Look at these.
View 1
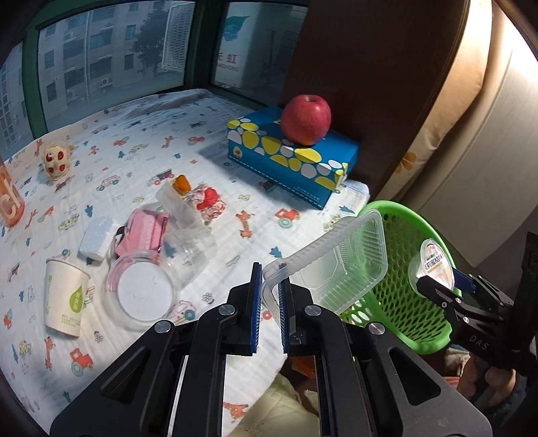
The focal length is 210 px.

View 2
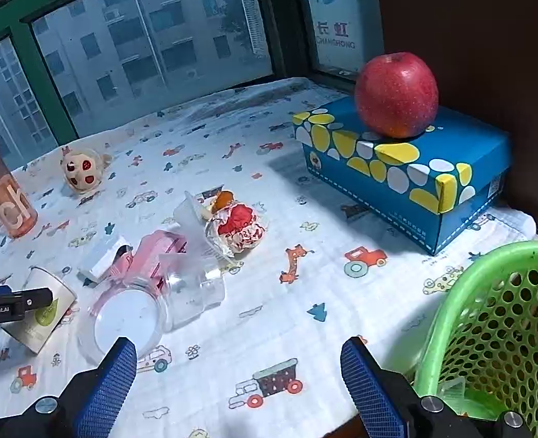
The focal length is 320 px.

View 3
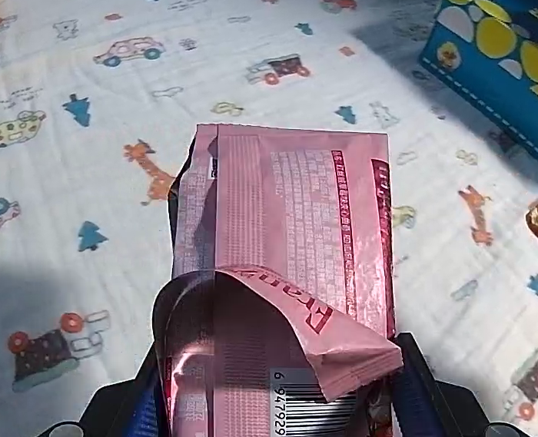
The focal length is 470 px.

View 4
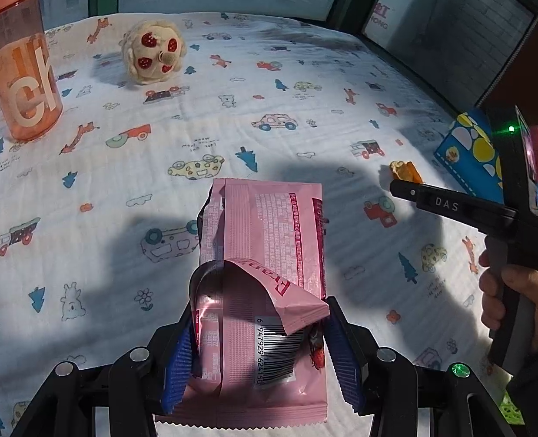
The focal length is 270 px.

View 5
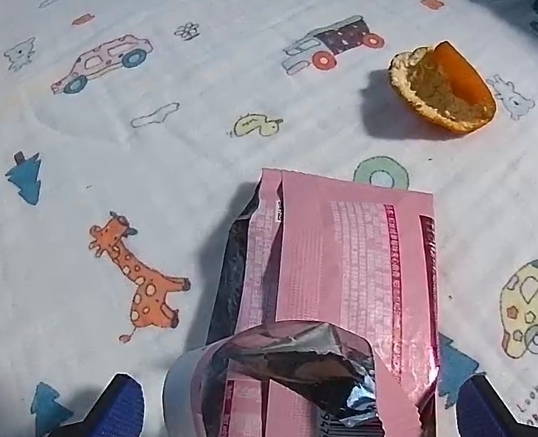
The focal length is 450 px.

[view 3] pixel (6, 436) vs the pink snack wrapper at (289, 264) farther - Pixel (6, 436)
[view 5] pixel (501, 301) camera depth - 0.137 metres
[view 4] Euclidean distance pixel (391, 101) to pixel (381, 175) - 0.232 metres
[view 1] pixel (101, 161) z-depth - 0.333 metres
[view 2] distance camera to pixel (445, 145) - 0.264 metres
